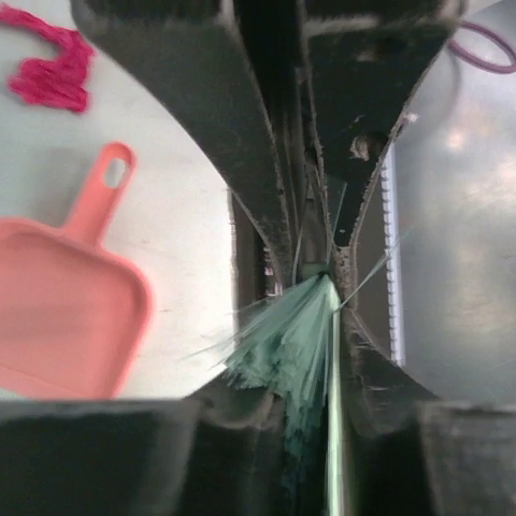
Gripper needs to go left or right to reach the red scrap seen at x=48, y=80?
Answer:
Left
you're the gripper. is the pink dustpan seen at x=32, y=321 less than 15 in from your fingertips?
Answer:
Yes
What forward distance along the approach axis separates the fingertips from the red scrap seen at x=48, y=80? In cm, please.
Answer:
25.6 cm
